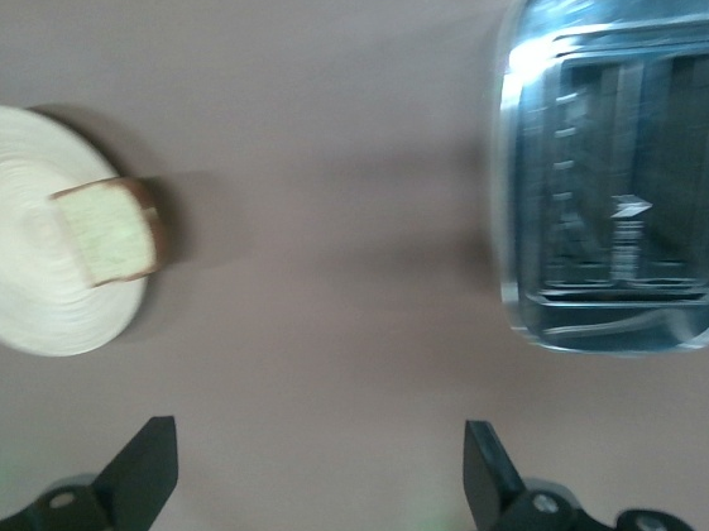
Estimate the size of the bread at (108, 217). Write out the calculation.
True size ≈ 11.5 cm
Opposite edges: (96, 183), (130, 279)
Size in the image = √((130 - 96)² + (279 - 183)²) = 102 px
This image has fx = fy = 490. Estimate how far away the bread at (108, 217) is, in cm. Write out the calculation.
Distance from the camera = focal length × true size / size in the image = 490 × 11.5 / 102 = 55.2 cm
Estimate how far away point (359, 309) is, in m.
0.56
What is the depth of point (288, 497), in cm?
67.6
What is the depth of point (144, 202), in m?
0.54
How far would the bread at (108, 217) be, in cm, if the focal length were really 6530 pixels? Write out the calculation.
Distance from the camera = focal length × true size / size in the image = 6530 × 11.5 / 102 = 736.2 cm
